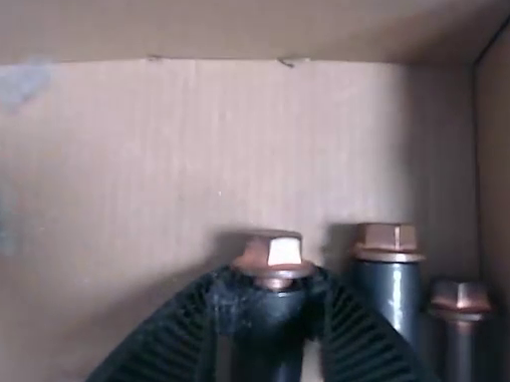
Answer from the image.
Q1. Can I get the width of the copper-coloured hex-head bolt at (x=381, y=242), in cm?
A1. 1.0cm.

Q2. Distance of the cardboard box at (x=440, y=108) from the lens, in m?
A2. 0.133m.

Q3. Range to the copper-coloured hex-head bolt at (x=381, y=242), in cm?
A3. 11.7cm.

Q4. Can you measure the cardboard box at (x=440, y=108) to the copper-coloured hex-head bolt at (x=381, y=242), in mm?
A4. 46mm.

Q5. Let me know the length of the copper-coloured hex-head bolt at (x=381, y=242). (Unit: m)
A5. 0.016m.

